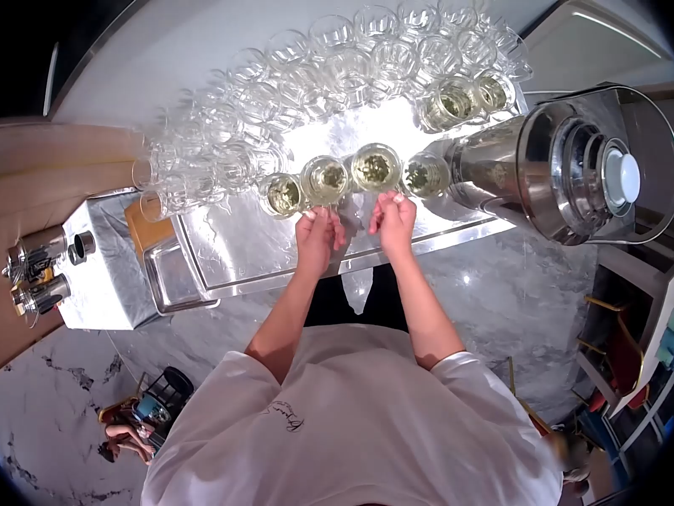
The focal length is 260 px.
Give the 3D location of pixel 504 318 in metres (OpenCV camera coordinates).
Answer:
(1.060, 0.423, 1.352)

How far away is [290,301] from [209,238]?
30.7 cm

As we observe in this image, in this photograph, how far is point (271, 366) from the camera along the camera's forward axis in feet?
1.29

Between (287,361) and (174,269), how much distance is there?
29.69 inches

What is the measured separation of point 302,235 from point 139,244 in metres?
0.87

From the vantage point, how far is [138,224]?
0.96 m

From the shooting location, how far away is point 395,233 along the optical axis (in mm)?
394

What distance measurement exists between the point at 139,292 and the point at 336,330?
0.92m

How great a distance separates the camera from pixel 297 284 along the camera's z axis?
41.5cm

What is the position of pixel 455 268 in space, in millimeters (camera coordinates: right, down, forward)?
(650, 92, 1314)

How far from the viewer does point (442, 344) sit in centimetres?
37.5

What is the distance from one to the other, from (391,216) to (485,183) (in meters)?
0.22

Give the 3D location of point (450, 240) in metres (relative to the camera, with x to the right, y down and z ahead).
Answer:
(0.233, -0.024, 0.497)

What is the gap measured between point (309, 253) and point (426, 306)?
208 mm

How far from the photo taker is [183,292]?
0.87 m

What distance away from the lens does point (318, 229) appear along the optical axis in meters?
0.41

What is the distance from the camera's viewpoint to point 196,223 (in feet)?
1.85

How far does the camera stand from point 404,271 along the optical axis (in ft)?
1.34
